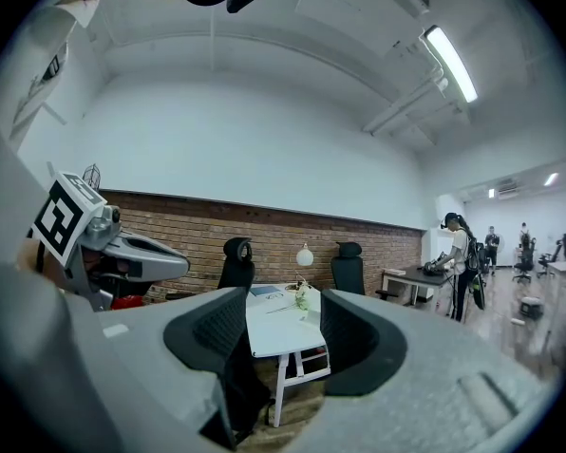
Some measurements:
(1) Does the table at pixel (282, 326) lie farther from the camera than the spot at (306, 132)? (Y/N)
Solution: N.
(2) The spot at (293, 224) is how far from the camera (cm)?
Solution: The camera is 138.8cm from the spot at (293, 224).
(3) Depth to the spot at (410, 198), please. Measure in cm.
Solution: 189.1cm or so.
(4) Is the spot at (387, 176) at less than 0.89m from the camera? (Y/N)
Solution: N.
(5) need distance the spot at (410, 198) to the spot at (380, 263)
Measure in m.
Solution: 1.251m
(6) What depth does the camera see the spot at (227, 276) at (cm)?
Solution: About 100.1cm from the camera.
